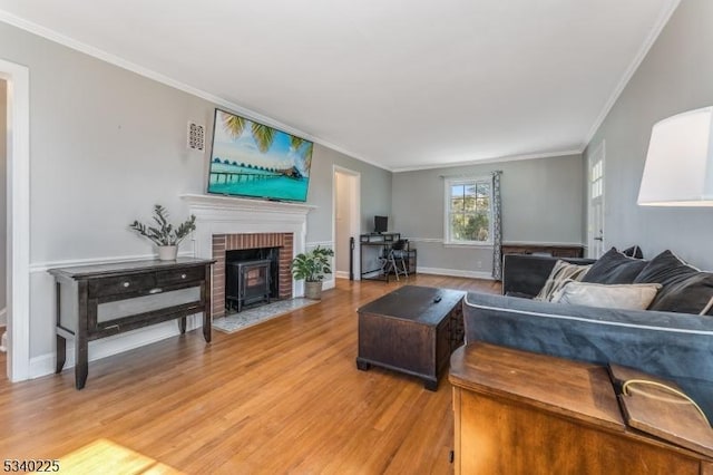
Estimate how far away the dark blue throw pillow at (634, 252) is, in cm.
241.2
